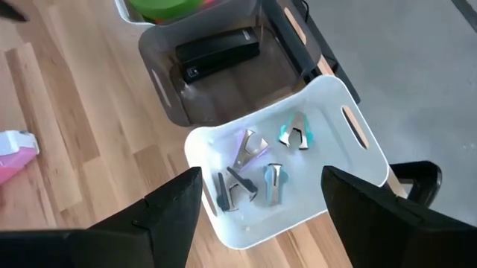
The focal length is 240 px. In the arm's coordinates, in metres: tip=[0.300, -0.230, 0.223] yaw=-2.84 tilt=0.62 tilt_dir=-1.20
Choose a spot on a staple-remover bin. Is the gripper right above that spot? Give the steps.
Staple-remover bin: pixel (260, 179)
Spot straight below the gripper: (258, 190)
Gap right in the image ≈ 0.003 m
Gap up in the image ≈ 0.016 m
Image right, in the arm's axes = (cos(yaw), sin(yaw)) = (cos(-2.84), sin(-2.84)) = (-0.955, -0.297)
Image up, in the arm's axes = (-sin(yaw), cos(yaw)) = (0.297, -0.955)
Move = gap right × image right + gap up × image up = 0.003 × (-0.955, -0.297) + 0.016 × (0.297, -0.955) = (0.002, -0.016) m
New position = tip + move = (0.300, -0.230) + (0.002, -0.016) = (0.302, -0.246) m
Length of the move = √(0.002² + (-0.016)²) = 0.016 m
Lined up (within 0.02 m)? 0.016 < 0.02, so yes
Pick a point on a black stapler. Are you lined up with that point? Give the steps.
Black stapler: pixel (216, 51)
Spot straight below the gripper: (258, 190)
Gap right in the image ≈ -0.056 m
Gap up in the image ≈ 0.181 m
Image right, in the arm's axes = (cos(yaw), sin(yaw)) = (cos(-2.84), sin(-2.84)) = (-0.955, -0.297)
Image up, in the arm's axes = (-sin(yaw), cos(yaw)) = (0.297, -0.955)
Move = gap right × image right + gap up × image up = -0.056 × (-0.955, -0.297) + 0.181 × (0.297, -0.955) = (0.107, -0.156) m
New position = tip + move = (0.300, -0.230) + (0.107, -0.156) = (0.407, -0.386) m
Length of the move = √(0.107² + (-0.156)²) = 0.189 m
Lined up (within 0.02 m)? 0.189 ≥ 0.02, so no
